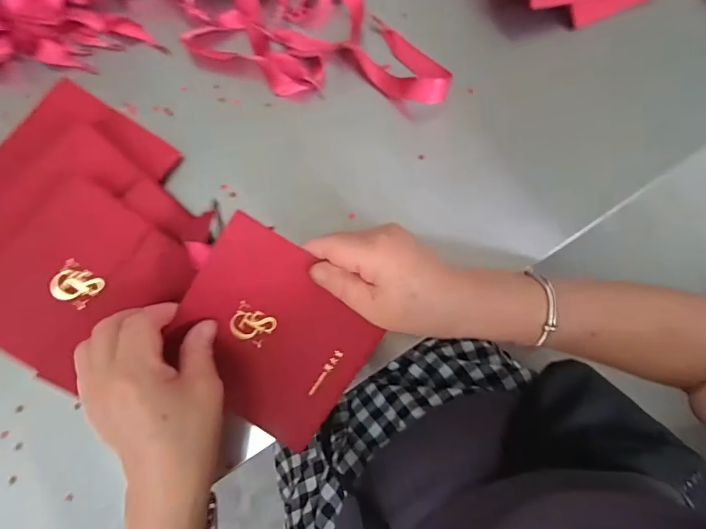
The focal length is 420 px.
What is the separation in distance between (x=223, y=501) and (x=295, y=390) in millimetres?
933

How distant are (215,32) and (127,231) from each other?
0.734ft

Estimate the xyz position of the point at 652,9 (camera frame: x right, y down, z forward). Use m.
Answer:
(0.290, -0.248, 0.410)

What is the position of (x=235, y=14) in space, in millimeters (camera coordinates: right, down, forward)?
(-118, -249, 412)

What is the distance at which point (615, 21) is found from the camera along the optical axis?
42.6 centimetres

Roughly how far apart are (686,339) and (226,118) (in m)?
0.400

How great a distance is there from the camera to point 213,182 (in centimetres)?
37.2

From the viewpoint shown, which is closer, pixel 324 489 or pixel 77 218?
pixel 77 218

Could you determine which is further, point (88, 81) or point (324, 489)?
point (324, 489)

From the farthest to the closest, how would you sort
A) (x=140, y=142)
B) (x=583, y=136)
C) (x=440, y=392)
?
(x=583, y=136), (x=440, y=392), (x=140, y=142)

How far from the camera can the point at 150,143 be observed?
361 mm

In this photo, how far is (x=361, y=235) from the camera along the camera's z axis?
0.273 m

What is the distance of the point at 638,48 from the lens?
43.4cm

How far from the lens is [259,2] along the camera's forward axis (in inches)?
15.85

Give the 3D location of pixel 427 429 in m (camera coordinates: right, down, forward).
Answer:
(0.073, 0.163, 0.412)

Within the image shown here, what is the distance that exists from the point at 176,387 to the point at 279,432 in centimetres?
10.8

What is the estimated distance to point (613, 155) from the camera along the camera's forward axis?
1.602 feet

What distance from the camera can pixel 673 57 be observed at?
1.415ft

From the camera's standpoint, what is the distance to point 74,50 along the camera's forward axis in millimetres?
389

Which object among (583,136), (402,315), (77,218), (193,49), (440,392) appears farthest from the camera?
(583,136)

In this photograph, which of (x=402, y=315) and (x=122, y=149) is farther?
(x=122, y=149)

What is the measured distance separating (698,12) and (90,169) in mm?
574

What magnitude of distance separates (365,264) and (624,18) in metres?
0.391
